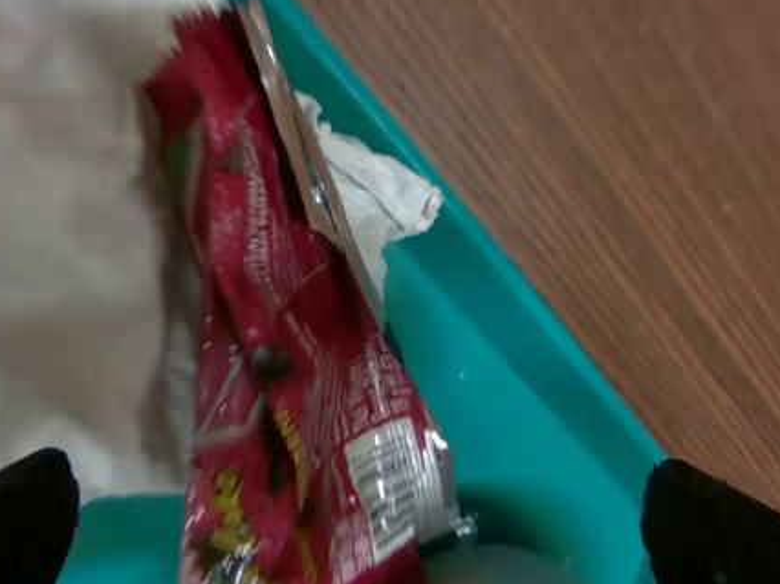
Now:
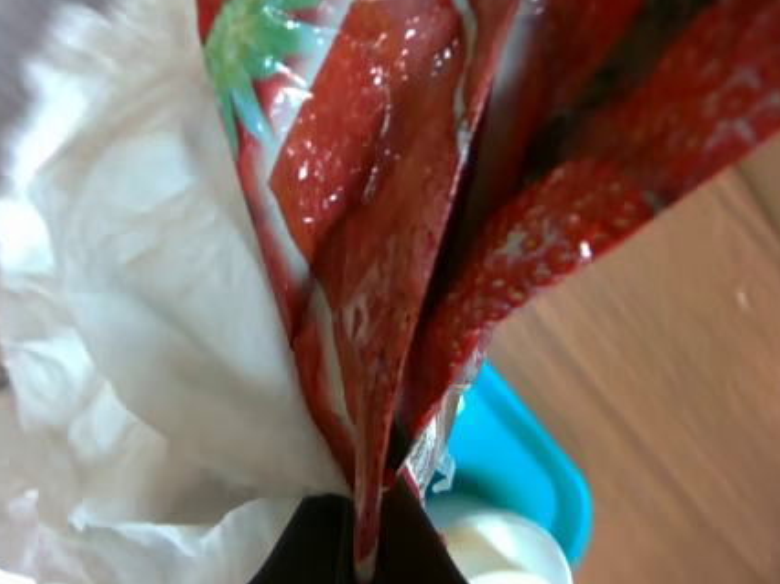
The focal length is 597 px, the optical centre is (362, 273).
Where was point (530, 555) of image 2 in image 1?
out of view
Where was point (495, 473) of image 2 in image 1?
[536, 501]
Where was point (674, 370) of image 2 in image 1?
out of view
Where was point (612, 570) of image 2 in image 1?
out of view
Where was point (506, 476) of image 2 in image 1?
[555, 505]
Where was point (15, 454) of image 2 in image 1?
out of view
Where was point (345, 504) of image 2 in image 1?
on the gripper
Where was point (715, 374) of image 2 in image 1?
out of view
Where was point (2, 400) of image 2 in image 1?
out of view
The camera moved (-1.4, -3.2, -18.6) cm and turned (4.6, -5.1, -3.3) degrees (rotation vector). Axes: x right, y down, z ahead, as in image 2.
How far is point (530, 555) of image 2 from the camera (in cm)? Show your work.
In image 1: out of view, so can't triangulate
Estimated depth ≈ 29.1 cm
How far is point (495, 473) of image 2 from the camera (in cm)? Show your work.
In image 1: (536, 501)
Lens distortion: small
Corrected for the turn = (536, 501) rotated by (-4.6, 5.1, 3.3) degrees = (587, 578)
Disparity in y = 578 - 473 = 105 px
Pixels from centre = 578 - 273 = 305 px
Depth = (focal length * move down - pixels from centre * move ahead) / disparity = (597 * (-3.2) - 305 * (-18.6)) / 105 = (-1910.4 - (-5673)) / 105 = 3762.6 / 105 = 35.8 cm
